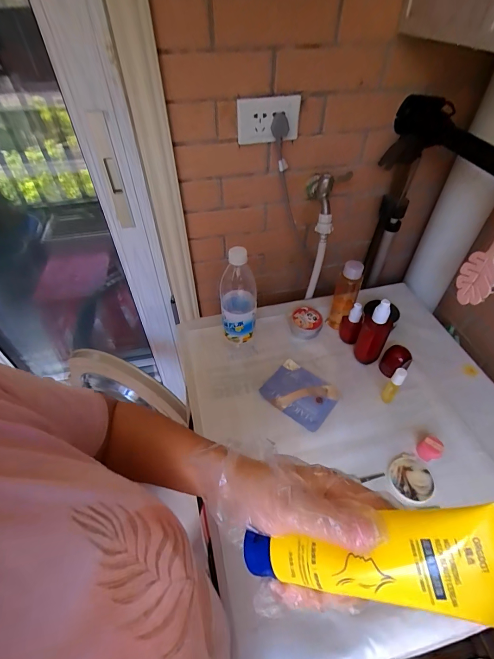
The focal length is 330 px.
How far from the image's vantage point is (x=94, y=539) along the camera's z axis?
7.80 inches

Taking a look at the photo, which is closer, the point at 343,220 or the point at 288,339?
the point at 288,339

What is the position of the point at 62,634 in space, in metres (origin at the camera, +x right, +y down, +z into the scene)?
(-0.091, 0.151, 0.163)

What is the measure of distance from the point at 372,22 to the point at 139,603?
89.8 cm

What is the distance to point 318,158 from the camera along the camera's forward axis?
28.49 inches

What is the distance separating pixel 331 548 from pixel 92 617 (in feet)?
0.450

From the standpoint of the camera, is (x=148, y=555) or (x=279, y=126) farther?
(x=279, y=126)

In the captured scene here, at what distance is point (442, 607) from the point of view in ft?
0.560

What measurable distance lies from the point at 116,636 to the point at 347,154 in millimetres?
842

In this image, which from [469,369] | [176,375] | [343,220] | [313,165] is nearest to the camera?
[469,369]

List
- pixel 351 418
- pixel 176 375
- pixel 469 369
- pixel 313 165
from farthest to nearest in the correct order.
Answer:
pixel 176 375 > pixel 313 165 > pixel 469 369 > pixel 351 418

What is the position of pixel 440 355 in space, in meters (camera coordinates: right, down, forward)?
(0.405, 0.054, 0.689)

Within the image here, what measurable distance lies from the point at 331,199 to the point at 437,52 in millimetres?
326

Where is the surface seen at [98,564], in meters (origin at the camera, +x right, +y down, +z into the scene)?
(-0.087, 0.138, 0.193)

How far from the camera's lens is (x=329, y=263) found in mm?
999

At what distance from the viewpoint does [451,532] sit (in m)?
0.173

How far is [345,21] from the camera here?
0.594 meters

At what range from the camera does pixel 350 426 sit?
0.586 meters

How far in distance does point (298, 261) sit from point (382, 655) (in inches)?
30.60

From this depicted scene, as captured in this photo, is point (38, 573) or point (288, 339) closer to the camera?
point (38, 573)

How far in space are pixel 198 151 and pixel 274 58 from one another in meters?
0.232

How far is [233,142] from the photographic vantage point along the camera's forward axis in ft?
2.188

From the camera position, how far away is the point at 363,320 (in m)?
0.657
